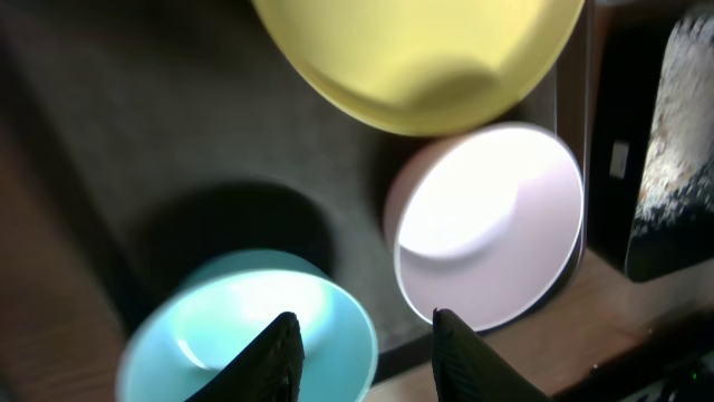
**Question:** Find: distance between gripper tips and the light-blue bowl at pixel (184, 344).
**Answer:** 15.6 cm

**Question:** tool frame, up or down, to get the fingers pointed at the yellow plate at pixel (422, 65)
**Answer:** Up

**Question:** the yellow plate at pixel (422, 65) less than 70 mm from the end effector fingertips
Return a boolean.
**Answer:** False

